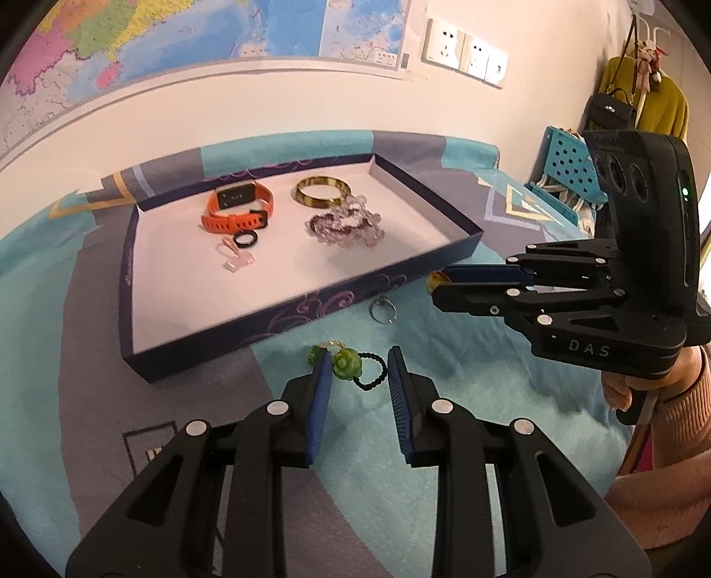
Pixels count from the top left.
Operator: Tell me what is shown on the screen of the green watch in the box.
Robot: The watch in the box has an orange band, not a green one, and its screen looks dark.
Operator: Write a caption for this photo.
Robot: Two black grippers work over a patterned cloth where small accessories lie in and around a shallow open box.
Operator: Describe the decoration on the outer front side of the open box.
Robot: It has swirling, curly purple line designs on a dark background.
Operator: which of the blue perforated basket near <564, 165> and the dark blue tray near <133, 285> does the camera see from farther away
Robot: the blue perforated basket
